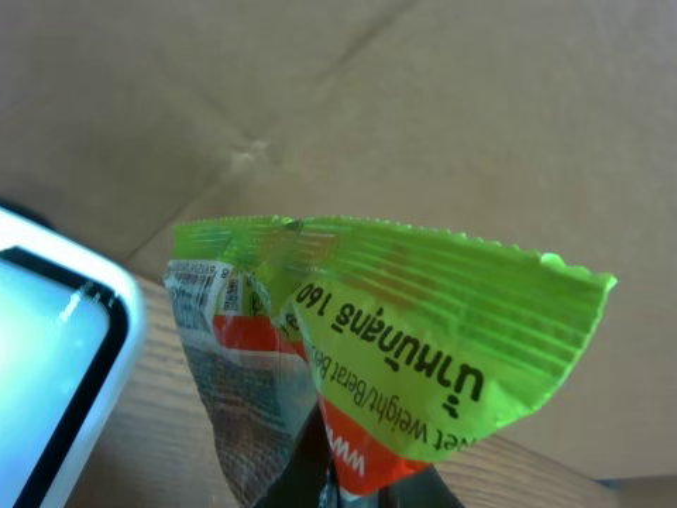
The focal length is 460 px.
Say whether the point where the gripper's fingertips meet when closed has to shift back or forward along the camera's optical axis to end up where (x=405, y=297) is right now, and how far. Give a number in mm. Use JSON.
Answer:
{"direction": "back", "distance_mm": 23}

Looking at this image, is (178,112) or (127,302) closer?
(127,302)

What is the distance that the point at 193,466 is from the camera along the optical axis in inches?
9.67

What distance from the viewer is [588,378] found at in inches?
14.17

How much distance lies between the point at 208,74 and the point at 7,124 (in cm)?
9.7

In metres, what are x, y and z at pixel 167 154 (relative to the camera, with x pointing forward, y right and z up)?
(0.206, -0.076, 0.044)

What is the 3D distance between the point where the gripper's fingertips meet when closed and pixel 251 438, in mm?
25

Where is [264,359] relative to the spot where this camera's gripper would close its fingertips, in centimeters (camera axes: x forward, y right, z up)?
(0.2, -1.9, 1.2)

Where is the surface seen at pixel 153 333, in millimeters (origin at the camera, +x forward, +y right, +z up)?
(260, -104, -45)

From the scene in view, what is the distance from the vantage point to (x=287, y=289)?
9.0 cm

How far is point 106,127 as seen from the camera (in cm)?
19.7

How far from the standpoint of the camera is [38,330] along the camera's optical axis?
14.8 centimetres

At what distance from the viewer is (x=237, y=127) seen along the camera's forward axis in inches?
7.54

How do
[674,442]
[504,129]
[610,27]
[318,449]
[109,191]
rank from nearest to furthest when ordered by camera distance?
[318,449] → [610,27] → [504,129] → [109,191] → [674,442]

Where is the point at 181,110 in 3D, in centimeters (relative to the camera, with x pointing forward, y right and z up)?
(18.7, -6.3, 5.8)

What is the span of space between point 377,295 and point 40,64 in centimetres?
17.4

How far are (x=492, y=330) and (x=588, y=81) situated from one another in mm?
140

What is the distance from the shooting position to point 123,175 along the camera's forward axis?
0.718ft

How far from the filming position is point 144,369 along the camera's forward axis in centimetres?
24.9

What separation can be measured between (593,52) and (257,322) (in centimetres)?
14.3

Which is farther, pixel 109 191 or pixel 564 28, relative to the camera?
pixel 109 191

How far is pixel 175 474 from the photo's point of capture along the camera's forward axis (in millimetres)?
238

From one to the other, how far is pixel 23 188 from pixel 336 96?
16.5 centimetres

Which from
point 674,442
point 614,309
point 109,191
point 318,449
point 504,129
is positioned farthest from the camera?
point 674,442

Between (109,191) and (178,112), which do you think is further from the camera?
(109,191)

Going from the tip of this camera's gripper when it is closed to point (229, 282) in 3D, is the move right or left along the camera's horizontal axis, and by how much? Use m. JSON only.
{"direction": "left", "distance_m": 0.029}

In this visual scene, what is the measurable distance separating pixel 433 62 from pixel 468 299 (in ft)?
0.40
